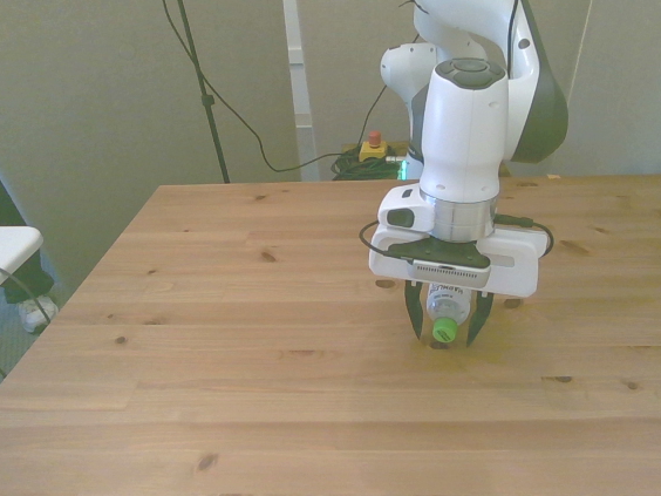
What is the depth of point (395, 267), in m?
0.562
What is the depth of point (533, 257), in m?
0.507
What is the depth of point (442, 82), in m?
0.445
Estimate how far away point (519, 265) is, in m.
0.516
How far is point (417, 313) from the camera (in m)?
0.593
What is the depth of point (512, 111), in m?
0.516
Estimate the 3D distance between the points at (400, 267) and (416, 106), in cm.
19.3
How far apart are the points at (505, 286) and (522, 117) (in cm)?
19.3
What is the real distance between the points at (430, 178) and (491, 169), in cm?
6.3
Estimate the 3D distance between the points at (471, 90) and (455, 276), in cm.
22.1
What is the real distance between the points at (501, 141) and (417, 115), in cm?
10.2
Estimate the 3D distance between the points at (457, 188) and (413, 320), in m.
0.213
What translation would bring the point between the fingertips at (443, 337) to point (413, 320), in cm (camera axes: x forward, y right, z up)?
-1.3, -4.2, 2.5
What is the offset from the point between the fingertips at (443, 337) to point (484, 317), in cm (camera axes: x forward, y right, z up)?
-4.5, 4.3, 3.7
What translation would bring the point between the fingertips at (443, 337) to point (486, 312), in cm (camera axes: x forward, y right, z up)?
-4.9, 4.5, 4.3
